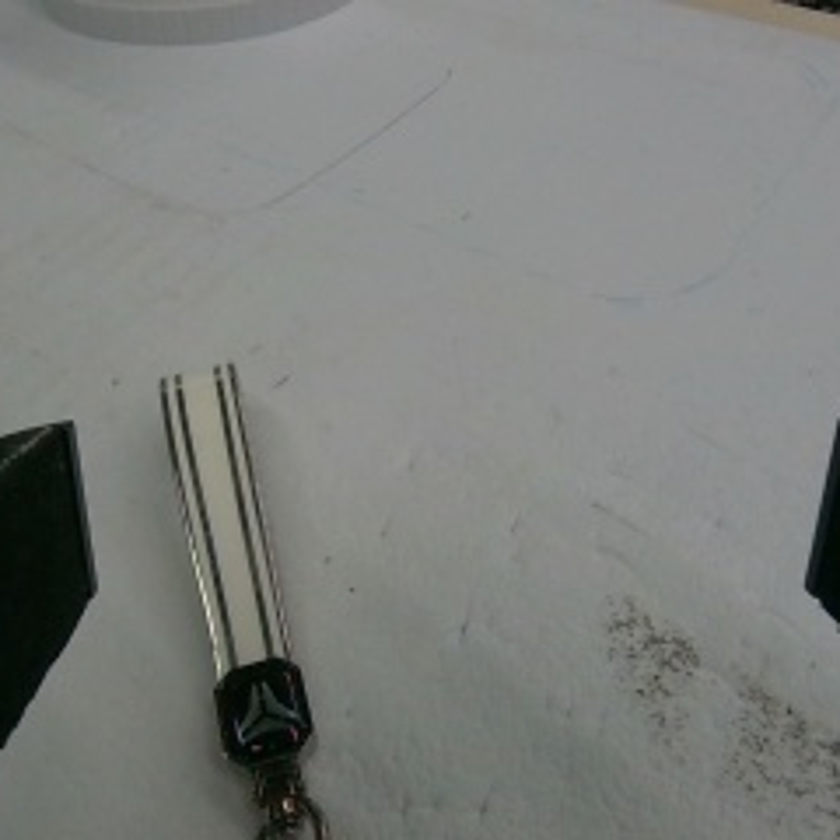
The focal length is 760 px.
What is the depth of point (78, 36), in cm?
34.0
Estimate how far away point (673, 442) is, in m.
0.179
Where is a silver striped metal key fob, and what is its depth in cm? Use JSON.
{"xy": [260, 701], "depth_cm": 13.4}
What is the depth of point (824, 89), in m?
0.285
